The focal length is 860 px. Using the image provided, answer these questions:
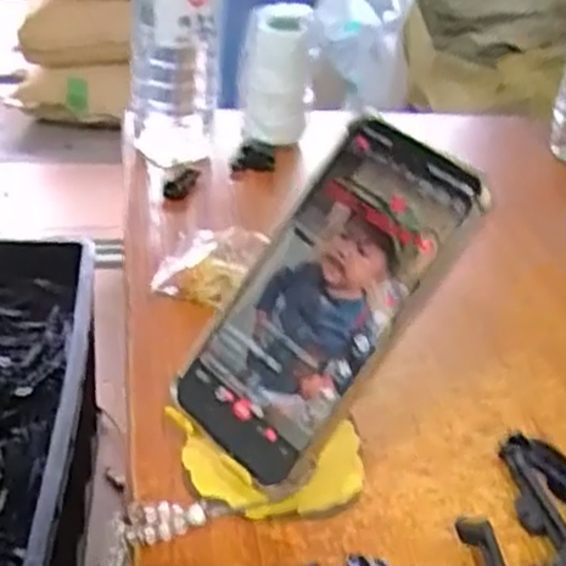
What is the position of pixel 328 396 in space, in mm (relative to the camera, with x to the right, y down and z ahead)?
(20, 50, 380)

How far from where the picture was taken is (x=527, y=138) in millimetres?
847

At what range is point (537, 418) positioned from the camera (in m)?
0.488

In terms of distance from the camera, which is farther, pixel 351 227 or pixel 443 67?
pixel 443 67

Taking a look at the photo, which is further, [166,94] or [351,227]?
[166,94]

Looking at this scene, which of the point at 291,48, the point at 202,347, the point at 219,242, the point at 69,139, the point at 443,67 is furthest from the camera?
the point at 69,139

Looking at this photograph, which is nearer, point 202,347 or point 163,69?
point 202,347

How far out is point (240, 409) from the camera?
0.397 metres

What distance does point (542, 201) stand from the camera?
80.7cm

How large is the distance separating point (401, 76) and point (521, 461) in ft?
2.396

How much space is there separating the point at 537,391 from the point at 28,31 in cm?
195.9

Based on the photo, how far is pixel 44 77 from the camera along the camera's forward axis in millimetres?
2108

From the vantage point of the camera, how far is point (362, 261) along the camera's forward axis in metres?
0.385

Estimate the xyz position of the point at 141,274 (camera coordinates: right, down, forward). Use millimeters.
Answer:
(-92, -6, 559)

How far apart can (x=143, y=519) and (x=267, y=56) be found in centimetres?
46.2

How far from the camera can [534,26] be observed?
3.775ft

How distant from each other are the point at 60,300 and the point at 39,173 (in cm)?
85.8

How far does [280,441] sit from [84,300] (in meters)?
0.714

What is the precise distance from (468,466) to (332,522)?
8.6 cm

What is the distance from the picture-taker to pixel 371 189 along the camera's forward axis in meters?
0.397

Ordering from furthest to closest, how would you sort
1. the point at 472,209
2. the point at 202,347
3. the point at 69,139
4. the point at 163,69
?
the point at 69,139
the point at 163,69
the point at 202,347
the point at 472,209

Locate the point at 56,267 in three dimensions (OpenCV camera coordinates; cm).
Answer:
(-29.5, -2.1, 111.4)

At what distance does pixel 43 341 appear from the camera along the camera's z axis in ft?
3.385
